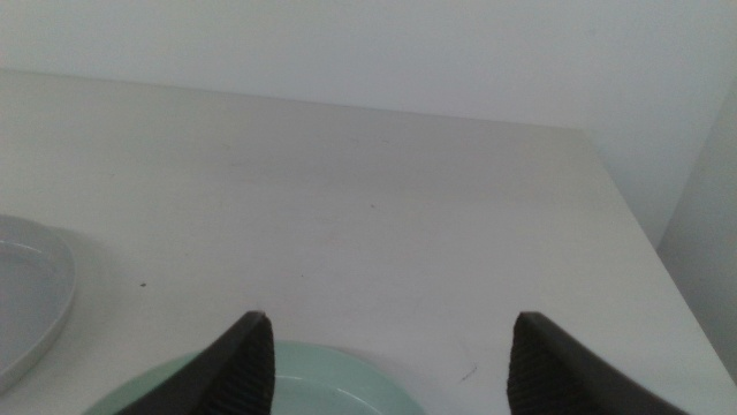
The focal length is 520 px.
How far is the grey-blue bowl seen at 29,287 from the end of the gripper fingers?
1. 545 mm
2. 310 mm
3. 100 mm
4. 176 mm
2
